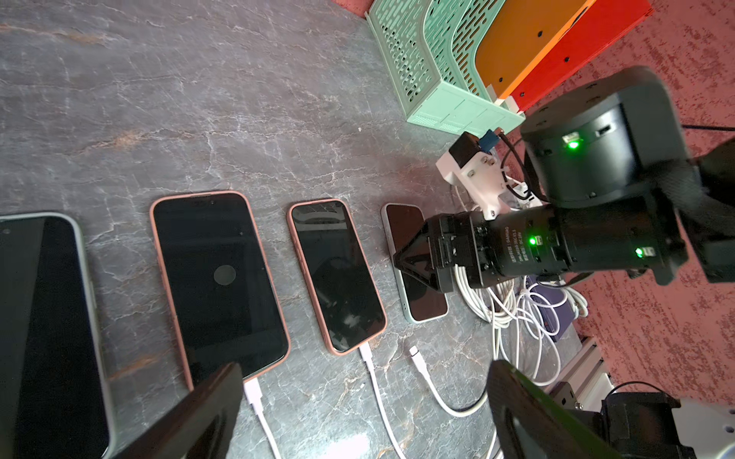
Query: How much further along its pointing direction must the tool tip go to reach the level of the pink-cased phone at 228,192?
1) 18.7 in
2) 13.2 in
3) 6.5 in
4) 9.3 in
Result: 3
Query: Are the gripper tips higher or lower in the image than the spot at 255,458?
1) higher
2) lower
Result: 1
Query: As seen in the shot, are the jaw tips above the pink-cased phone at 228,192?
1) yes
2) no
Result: 2
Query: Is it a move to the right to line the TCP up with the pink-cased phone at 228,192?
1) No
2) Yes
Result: 1
